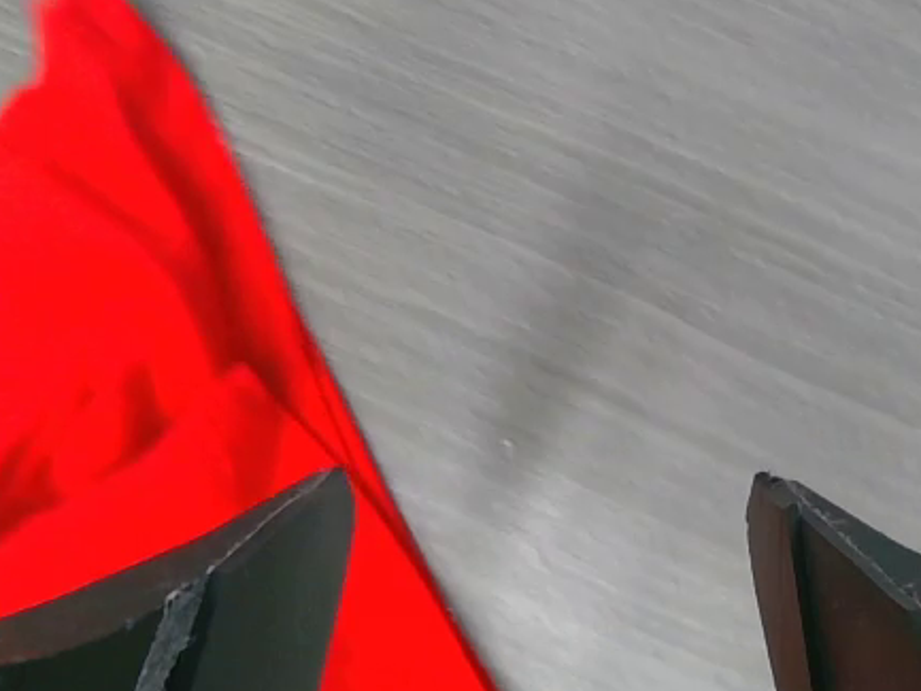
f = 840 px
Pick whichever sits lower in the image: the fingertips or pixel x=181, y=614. pixel x=181, y=614
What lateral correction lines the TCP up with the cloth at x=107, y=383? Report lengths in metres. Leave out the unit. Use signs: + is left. 0.160
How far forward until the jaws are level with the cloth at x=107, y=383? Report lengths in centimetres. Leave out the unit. 10.7
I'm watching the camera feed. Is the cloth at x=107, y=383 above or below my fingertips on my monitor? above
